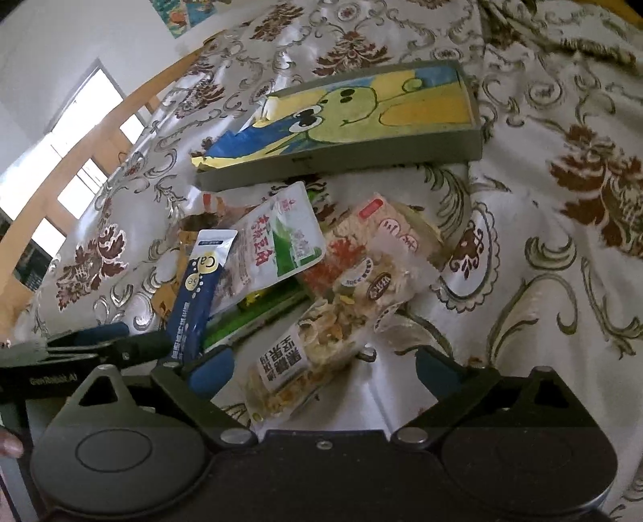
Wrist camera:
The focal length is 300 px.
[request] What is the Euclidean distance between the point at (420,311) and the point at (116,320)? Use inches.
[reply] About 12.5 inches, straight-line.
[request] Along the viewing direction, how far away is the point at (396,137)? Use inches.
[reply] 9.8 inches or so.
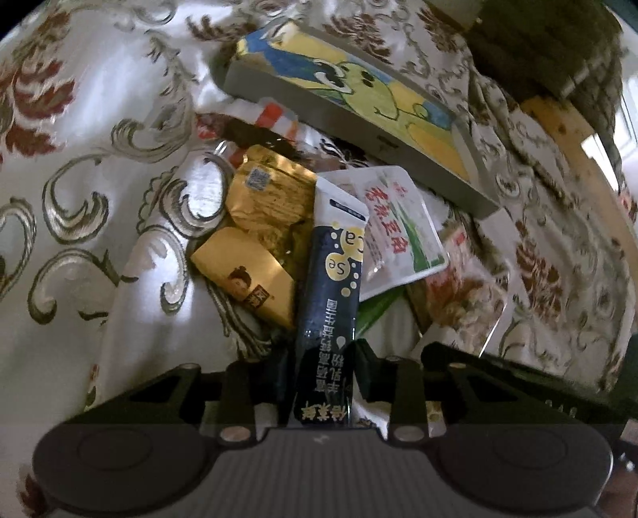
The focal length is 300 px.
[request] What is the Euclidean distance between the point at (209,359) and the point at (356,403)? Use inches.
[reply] About 3.3 inches, straight-line.
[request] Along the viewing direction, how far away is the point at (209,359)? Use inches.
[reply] 5.0 inches or so.
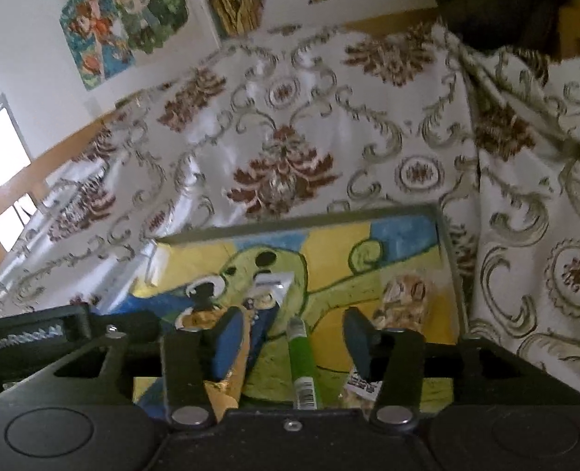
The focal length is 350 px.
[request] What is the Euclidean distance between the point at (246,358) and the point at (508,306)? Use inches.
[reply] About 7.9 inches, straight-line.
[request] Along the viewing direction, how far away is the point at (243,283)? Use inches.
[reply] 14.1 inches or so.
